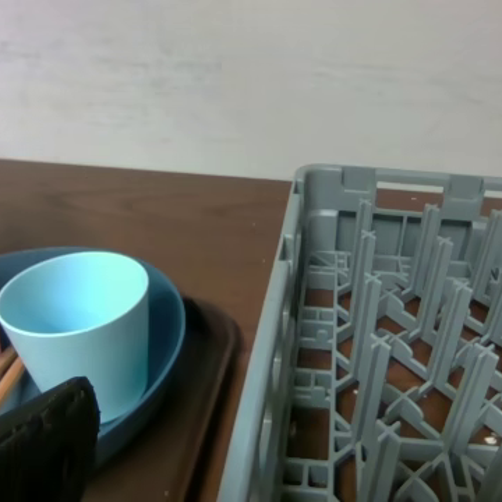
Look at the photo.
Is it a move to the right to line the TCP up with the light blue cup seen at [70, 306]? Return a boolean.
False
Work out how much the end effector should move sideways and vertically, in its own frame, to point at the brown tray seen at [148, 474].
The in-plane displacement from the gripper axis to the brown tray seen at [148, 474] amounts to 8.7 cm to the left and 14.3 cm down.
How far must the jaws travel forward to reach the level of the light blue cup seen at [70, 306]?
The remaining forward travel before the fingers are even with the light blue cup seen at [70, 306] is 16.6 cm.
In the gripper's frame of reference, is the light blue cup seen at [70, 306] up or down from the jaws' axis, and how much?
The up/down offset of the light blue cup seen at [70, 306] from the tool axis, in the tool frame, is 7.6 cm down.
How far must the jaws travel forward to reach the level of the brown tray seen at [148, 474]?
Along where the gripper points, the separation between its tips and the brown tray seen at [148, 474] is 10.0 cm.
